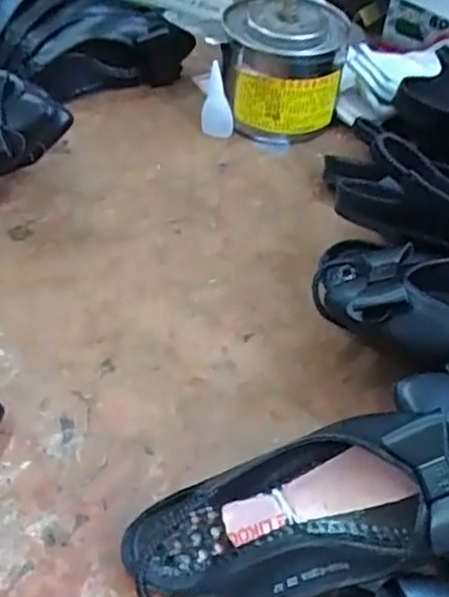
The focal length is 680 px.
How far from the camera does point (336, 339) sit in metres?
0.573

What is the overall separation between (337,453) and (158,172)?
393 mm

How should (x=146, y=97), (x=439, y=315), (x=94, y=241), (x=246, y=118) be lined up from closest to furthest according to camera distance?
(x=439, y=315)
(x=94, y=241)
(x=246, y=118)
(x=146, y=97)

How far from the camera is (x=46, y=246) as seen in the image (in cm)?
63.3

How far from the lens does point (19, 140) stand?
58.6cm

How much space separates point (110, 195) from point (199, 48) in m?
0.256

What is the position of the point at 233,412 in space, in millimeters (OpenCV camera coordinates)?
(7, 87, 520)

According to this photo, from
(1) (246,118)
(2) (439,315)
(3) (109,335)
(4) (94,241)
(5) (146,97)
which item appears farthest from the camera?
(5) (146,97)

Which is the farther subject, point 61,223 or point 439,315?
point 61,223

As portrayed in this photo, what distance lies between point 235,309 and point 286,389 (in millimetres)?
89

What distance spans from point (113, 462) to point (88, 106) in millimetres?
472

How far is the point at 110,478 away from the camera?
1.573 ft

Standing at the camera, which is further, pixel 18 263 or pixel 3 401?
pixel 18 263

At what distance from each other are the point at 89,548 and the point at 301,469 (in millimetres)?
146

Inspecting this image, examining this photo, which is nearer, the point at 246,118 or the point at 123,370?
the point at 123,370

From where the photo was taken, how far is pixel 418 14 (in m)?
0.878

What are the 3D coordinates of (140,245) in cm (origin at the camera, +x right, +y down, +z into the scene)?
(-7.8, -5.0, 63.9)

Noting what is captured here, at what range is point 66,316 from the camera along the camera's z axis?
0.578m

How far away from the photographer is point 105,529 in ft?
1.485

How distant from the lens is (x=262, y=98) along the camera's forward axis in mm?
705

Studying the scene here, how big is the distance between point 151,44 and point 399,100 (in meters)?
0.288

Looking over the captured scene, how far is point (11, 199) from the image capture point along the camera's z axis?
2.220 feet

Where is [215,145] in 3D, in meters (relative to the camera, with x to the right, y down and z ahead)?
(-0.010, -0.168, 0.743)
